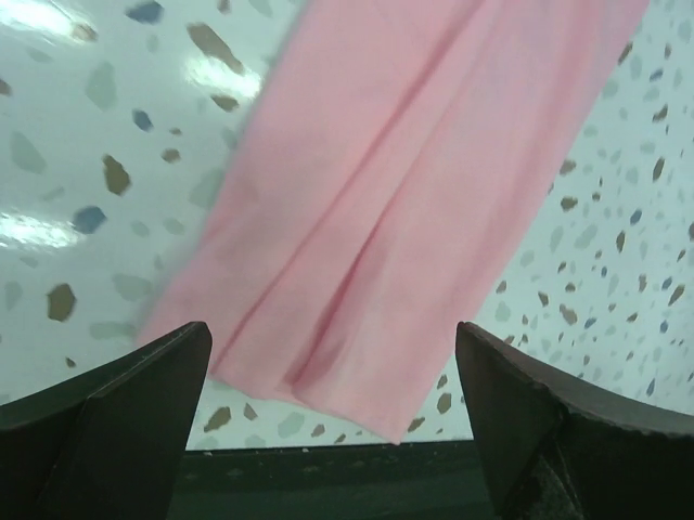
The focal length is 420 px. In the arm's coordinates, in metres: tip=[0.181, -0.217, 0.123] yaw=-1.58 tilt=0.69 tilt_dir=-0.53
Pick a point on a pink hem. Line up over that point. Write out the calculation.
Pink hem: at (412, 207)
Where the gripper would land: (263, 258)
Gap right in the picture ≈ 0.100 m
Gap up in the picture ≈ 0.026 m
Picture right, in the arm's axes = (cos(yaw), sin(yaw)) = (cos(-1.58), sin(-1.58)) = (-0.009, -1.000)
Picture up, in the arm's axes = (-sin(yaw), cos(yaw)) = (1.000, -0.009)
Move = gap right * picture right + gap up * picture up = 0.100 * (-0.009, -1.000) + 0.026 * (1.000, -0.009) = (0.025, -0.100) m
Target = tip + move = (0.181, -0.217) + (0.025, -0.100) = (0.206, -0.317) m
Length of the move = sqrt(0.025^2 + (-0.100)^2) = 0.103 m
Lined up already (within 0.02 m)? 0.103 >= 0.02, so no
